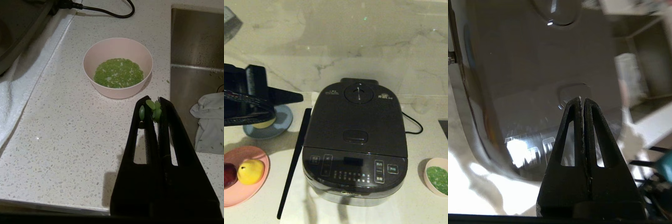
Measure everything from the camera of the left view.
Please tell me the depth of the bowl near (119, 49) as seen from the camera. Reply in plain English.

It's 39.1 cm away.

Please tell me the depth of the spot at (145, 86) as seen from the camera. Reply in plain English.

It's 37.7 cm away.

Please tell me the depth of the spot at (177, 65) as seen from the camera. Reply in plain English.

It's 66.1 cm away.

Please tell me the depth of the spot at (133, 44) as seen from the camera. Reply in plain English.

It's 37.6 cm away.

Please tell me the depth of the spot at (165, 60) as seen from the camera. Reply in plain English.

It's 40.4 cm away.

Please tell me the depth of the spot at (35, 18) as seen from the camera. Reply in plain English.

It's 37.9 cm away.

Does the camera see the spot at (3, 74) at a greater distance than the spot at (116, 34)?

No.

